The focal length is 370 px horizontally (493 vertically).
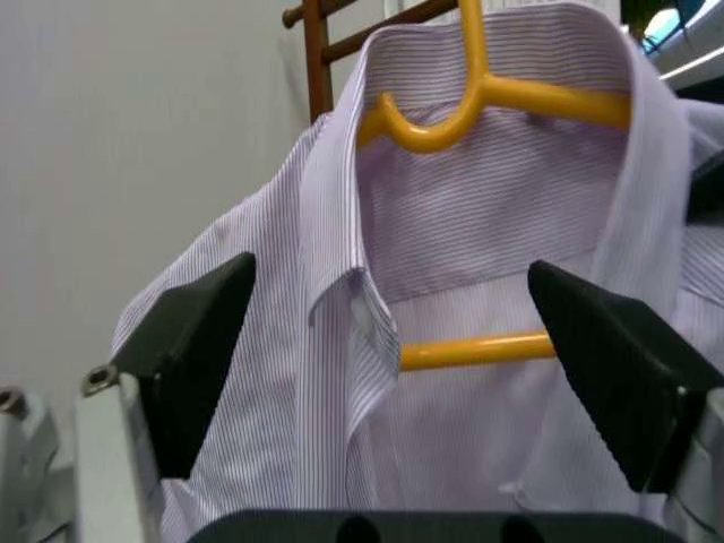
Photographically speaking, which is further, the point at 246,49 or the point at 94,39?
the point at 246,49

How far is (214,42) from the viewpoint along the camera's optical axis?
695 millimetres

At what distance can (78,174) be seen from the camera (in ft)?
1.71

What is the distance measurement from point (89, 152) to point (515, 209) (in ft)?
1.95

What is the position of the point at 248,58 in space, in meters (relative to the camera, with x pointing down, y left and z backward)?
(-0.336, 0.228, -0.755)

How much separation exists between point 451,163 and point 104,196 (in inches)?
21.68

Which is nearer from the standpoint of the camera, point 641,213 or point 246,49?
point 641,213

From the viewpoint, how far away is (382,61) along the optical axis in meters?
0.19

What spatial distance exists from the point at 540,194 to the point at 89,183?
0.60 m

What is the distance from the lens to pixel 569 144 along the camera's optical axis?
0.649 feet

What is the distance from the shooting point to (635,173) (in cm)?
15.6

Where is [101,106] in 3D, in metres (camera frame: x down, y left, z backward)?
(-0.189, 0.386, -0.544)

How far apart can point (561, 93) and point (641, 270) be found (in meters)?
0.08

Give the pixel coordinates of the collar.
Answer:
[362, 261]

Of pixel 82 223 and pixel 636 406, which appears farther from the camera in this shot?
pixel 82 223

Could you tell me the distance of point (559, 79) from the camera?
0.20 metres

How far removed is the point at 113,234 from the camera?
552 millimetres

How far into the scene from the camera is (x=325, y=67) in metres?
0.76
